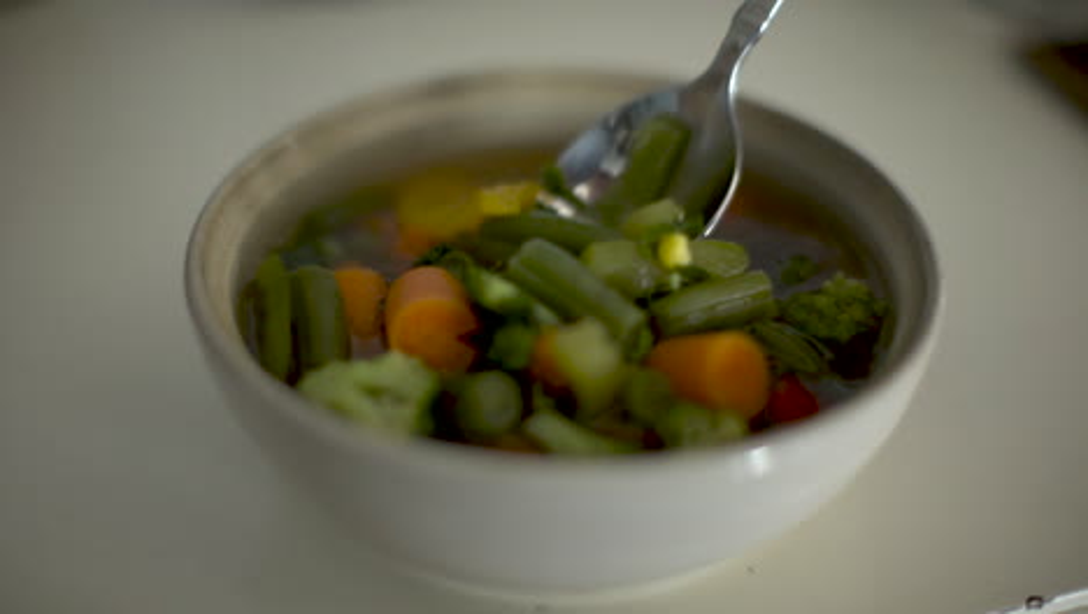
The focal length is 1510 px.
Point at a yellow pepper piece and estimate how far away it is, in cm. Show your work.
Pixel: (438, 205)
Opposite edges: (396, 208), (473, 201)
Apparent size = √((473 - 396)² + (208 - 201)²) = 77 px
Physical size ≈ 2.1 cm
Depth = focal length × physical size / apparent size = 1510 × 2.1 / 77 = 41.2 cm
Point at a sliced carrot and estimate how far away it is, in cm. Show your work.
Pixel: (717, 370)
Opposite edges: (652, 352), (768, 384)
Apparent size = √((768 - 652)² + (384 - 352)²) = 120 px
Physical size ≈ 2.5 cm
Depth = focal length × physical size / apparent size = 1510 × 2.5 / 120 = 31.5 cm
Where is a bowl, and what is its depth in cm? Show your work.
Pixel: (535, 489)
Opposite edges: (187, 287), (898, 419)
Apparent size = √((898 - 187)² + (419 - 287)²) = 723 px
Physical size ≈ 14.0 cm
Depth = focal length × physical size / apparent size = 1510 × 14.0 / 723 = 29.2 cm
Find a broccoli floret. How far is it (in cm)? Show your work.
Pixel: (377, 391)
Opposite edges: (298, 382), (433, 398)
Apparent size = √((433 - 298)² + (398 - 382)²) = 136 px
Physical size ≈ 2.8 cm
Depth = focal length × physical size / apparent size = 1510 × 2.8 / 136 = 31.1 cm
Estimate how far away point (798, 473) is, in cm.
28.6
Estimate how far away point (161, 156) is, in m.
0.464
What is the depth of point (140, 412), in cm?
35.9
